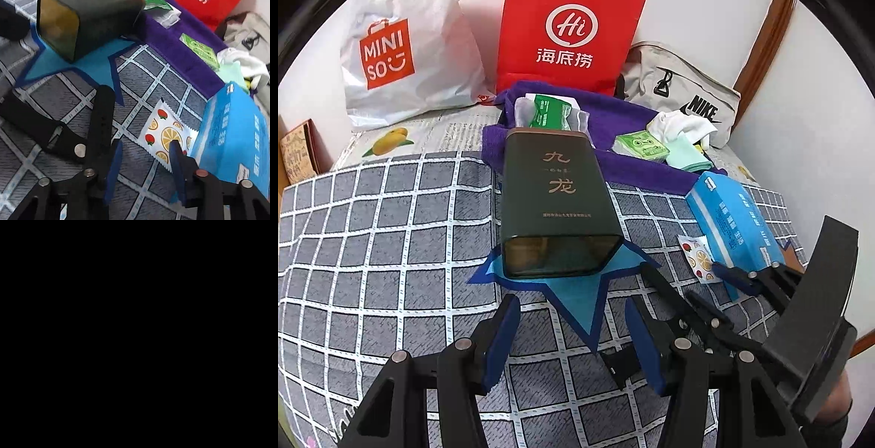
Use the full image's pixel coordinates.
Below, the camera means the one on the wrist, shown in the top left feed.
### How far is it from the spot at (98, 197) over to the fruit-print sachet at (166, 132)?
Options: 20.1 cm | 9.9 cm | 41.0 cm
9.9 cm

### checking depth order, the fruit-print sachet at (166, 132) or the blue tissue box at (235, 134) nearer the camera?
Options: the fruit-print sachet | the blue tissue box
the blue tissue box

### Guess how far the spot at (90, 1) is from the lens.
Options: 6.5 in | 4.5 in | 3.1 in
4.5 in

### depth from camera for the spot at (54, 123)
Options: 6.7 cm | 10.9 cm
10.9 cm

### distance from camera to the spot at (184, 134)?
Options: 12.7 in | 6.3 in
6.3 in

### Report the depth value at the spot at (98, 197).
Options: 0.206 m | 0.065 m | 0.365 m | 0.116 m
0.065 m

